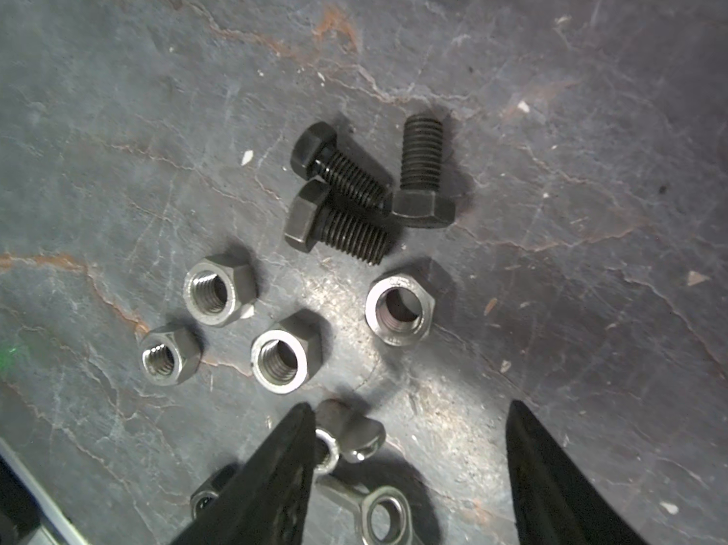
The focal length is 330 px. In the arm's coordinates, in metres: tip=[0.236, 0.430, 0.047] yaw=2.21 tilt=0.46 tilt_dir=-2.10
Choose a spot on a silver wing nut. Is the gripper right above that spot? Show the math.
Silver wing nut: pixel (350, 435)
Where the gripper would land: (423, 375)
Error right in the picture ≈ -0.024 m
Error up in the picture ≈ -0.017 m
Picture right, in the arm's axes = (cos(yaw), sin(yaw)) = (cos(2.21), sin(2.21)) = (-0.597, 0.803)
Picture up, in the arm's axes = (-sin(yaw), cos(yaw)) = (-0.803, -0.597)
Move = error right × picture right + error up × picture up = -0.024 × (-0.597, 0.803) + (-0.017) × (-0.803, -0.597) = (0.028, -0.009) m
New position = tip + move = (0.236, 0.430) + (0.028, -0.009) = (0.264, 0.421) m
Distance to move = √(0.028² + (-0.009)²) = 0.029 m
Lined up (within 0.02 m)? 0.029 ≥ 0.02, so no
